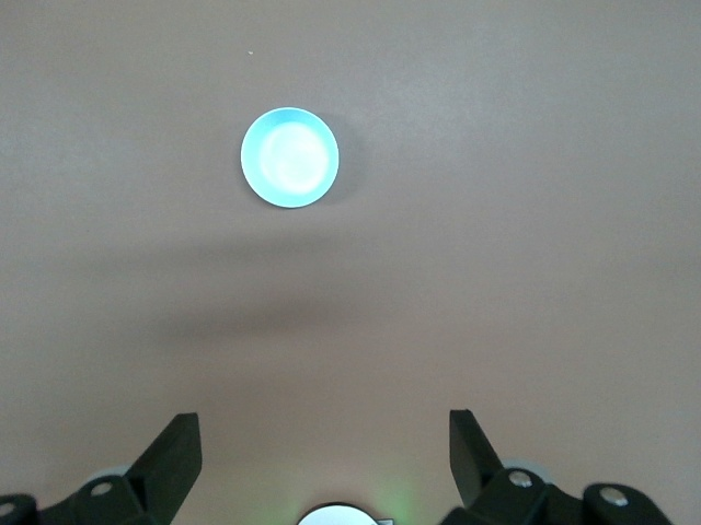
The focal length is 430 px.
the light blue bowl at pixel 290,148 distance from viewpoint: 546 mm
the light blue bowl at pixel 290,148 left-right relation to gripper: left
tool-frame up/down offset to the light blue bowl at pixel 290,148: up 164 mm
